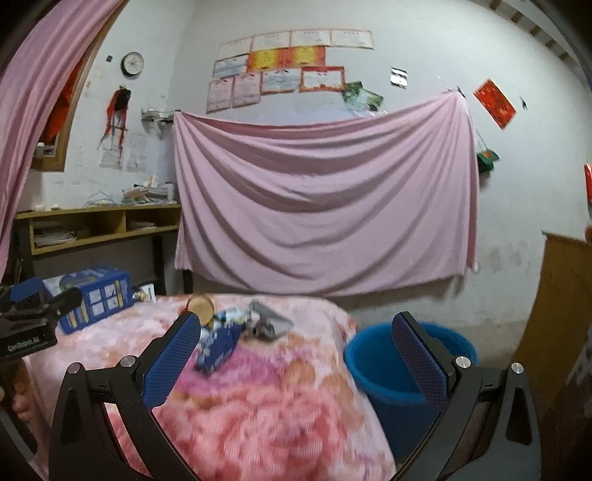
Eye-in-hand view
Operator: What's the straight distance from the spot at pixel (485, 190) over to the floral-covered table at pixel (266, 407) (m)? Format: JSON
Robot: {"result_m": 1.514}
Operator: So how far away from us is the spot at pixel (172, 166) in this picture (m)? Format: JSON
Robot: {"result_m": 1.343}
Operator: Is the spot at pixel (194, 100) more in the foreground than the floral-covered table at pixel (266, 407)? Format: JSON
Robot: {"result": false}
Operator: How far from the camera would you say the spot at pixel (485, 190) is (m)? Format: JSON
Robot: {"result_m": 0.980}
